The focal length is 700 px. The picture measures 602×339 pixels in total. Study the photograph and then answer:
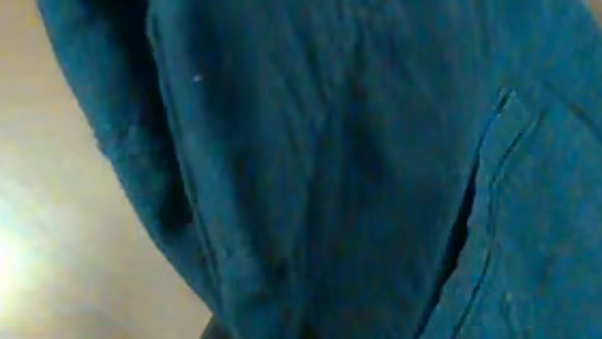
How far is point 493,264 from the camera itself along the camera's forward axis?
10.16 inches

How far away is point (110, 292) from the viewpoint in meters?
0.309

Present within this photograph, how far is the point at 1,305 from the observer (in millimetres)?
316

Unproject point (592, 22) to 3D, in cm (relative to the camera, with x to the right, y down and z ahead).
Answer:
(11.8, -6.0, 28.4)

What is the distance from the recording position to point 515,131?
0.269 m

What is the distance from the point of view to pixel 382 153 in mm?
262

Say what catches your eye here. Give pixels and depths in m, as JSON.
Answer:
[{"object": "blue garment", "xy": [440, 138], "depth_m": 0.266}]

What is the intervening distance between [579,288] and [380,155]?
3.25 inches

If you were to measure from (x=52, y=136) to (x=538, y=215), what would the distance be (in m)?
0.217

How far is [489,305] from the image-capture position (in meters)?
0.255

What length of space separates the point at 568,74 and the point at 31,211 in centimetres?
24.2

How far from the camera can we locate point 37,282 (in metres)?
0.315

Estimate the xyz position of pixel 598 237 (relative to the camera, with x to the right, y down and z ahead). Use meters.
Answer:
(0.106, 0.023, 0.258)

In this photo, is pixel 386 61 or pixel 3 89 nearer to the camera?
pixel 386 61

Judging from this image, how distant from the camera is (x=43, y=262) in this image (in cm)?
31.6

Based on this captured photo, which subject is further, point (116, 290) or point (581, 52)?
point (116, 290)

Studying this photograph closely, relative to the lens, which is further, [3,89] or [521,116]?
[3,89]

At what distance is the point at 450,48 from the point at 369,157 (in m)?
0.056
